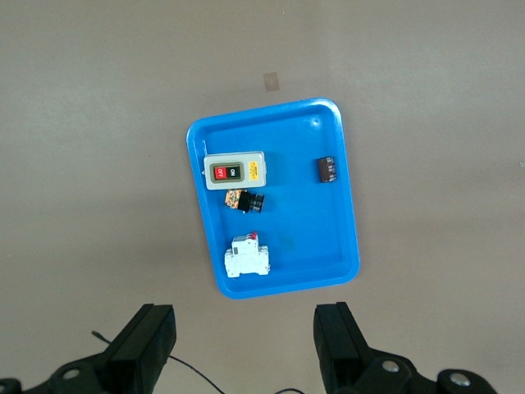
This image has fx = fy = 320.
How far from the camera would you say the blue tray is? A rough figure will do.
59 cm.

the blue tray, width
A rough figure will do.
It measures about 26 cm.

